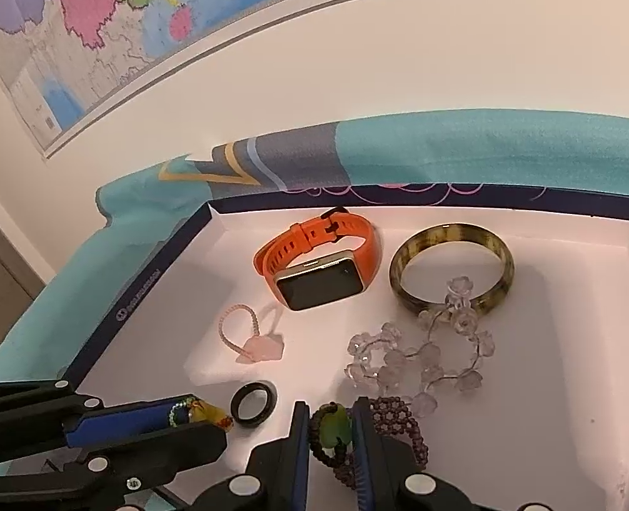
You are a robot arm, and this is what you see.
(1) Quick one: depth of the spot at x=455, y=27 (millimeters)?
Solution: Its depth is about 201 mm.
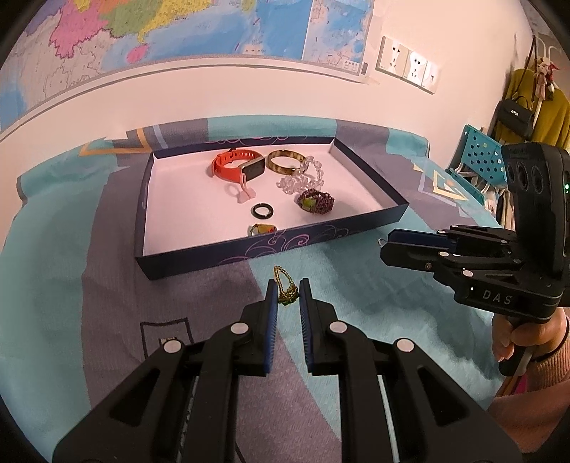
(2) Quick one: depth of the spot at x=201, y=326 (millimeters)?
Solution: Its depth is about 142 mm.
